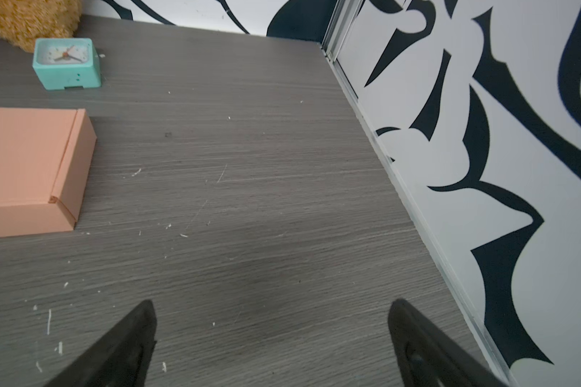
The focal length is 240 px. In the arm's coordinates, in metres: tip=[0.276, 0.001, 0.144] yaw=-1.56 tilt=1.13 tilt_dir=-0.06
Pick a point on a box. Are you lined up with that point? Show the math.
Box: pixel (18, 154)
Spot straight below the gripper: (246, 343)
Gap right in the image ≈ -0.208 m
Gap up in the image ≈ 0.123 m
Image right, in the arm's axes = (cos(yaw), sin(yaw)) = (cos(-1.56), sin(-1.56)) = (0.011, -1.000)
Image up, in the arm's axes = (-sin(yaw), cos(yaw)) = (1.000, 0.011)
Move = gap right · image right + gap up · image up = -0.208 · (0.011, -1.000) + 0.123 · (1.000, 0.011) = (0.121, 0.209) m
New position = tip + move = (0.276, 0.001) + (0.121, 0.209) = (0.397, 0.210) m
Distance to move = √(0.121² + 0.209²) = 0.241 m
Lined up (within 0.02 m)? 0.241 ≥ 0.02, so no
